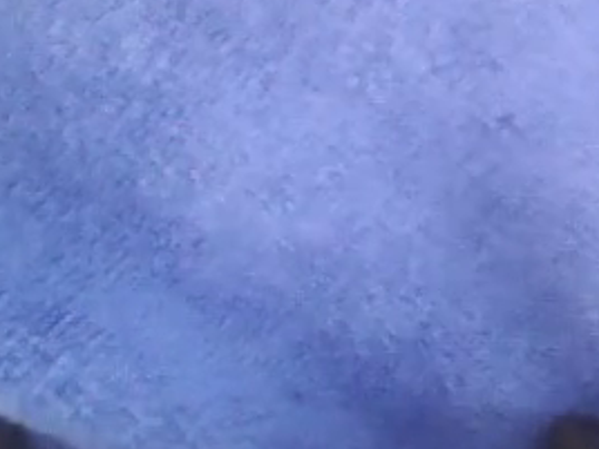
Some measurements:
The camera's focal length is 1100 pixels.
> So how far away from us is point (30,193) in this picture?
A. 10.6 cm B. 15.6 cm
A
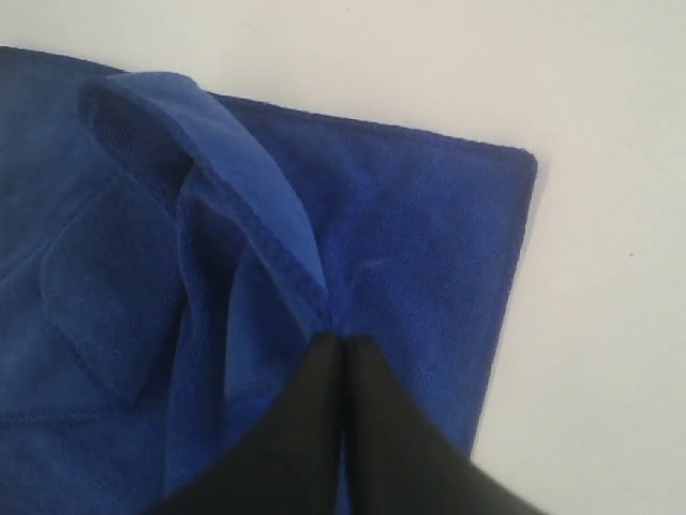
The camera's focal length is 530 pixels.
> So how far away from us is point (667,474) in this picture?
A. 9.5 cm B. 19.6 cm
B
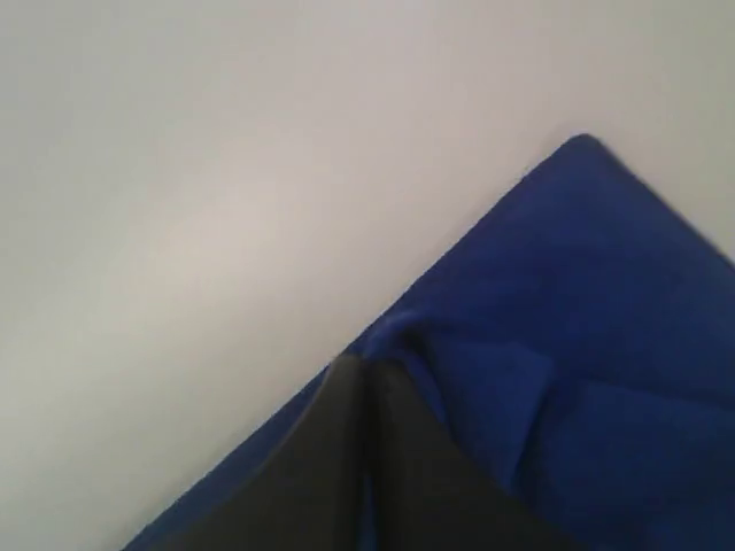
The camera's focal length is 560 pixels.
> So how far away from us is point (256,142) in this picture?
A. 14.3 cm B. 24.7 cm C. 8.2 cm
B
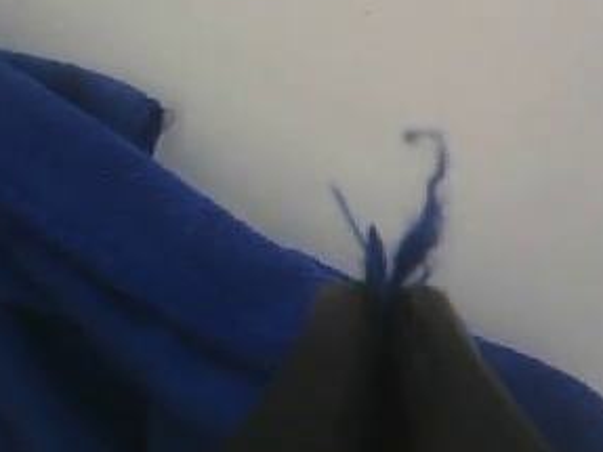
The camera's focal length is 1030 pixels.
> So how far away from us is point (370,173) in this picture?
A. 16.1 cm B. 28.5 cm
B
